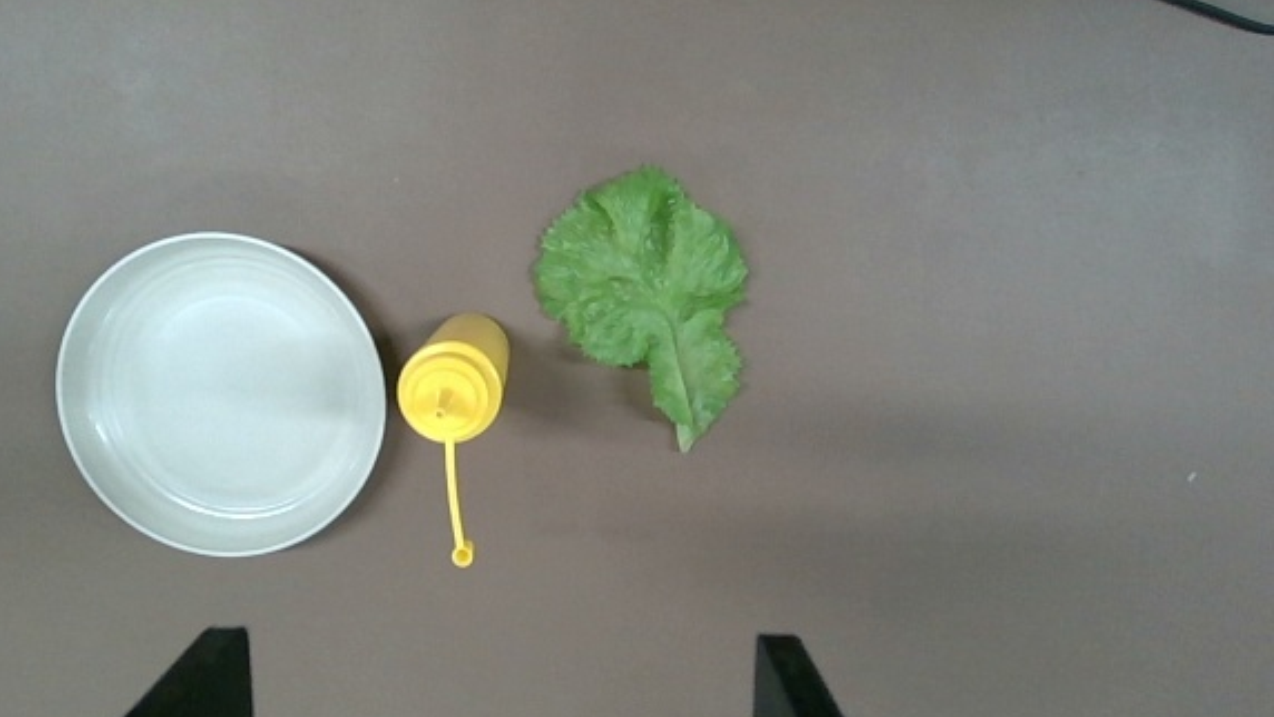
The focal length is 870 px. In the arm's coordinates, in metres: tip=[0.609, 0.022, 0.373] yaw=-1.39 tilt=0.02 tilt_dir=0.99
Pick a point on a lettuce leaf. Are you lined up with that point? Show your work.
Lettuce leaf: at (642, 274)
Spot straight below the gripper: (551, 372)
Gap right in the image ≈ 0.056 m
Gap up in the image ≈ 0.060 m
Image right, in the arm's axes = (cos(yaw), sin(yaw)) = (cos(-1.39), sin(-1.39)) = (0.180, -0.984)
Image up, in the arm's axes = (-sin(yaw), cos(yaw)) = (0.984, 0.180)
Move = gap right · image right + gap up · image up = 0.056 · (0.180, -0.984) + 0.060 · (0.984, 0.180) = (0.069, -0.044) m
Goal = tip + move = (0.609, 0.022) + (0.069, -0.044) = (0.678, -0.022) m
Length of the move = √(0.069² + (-0.044)²) = 0.082 m
Lined up (within 0.02 m)? 0.082 ≥ 0.02, so no
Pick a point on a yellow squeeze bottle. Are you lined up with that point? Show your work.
Yellow squeeze bottle: at (455, 379)
Spot straight below the gripper: (551, 372)
Gap right in the image ≈ -0.039 m
Gap up in the image ≈ 0.019 m
Image right, in the arm's axes = (cos(yaw), sin(yaw)) = (cos(-1.39), sin(-1.39)) = (0.180, -0.984)
Image up, in the arm's axes = (-sin(yaw), cos(yaw)) = (0.984, 0.180)
Move = gap right · image right + gap up · image up = -0.039 · (0.180, -0.984) + 0.019 · (0.984, 0.180) = (0.012, 0.042) m
Goal = tip + move = (0.609, 0.022) + (0.012, 0.042) = (0.621, 0.064) m
Length of the move = √(0.012² + 0.042²) = 0.044 m
Lined up (within 0.02 m)? 0.044 ≥ 0.02, so no
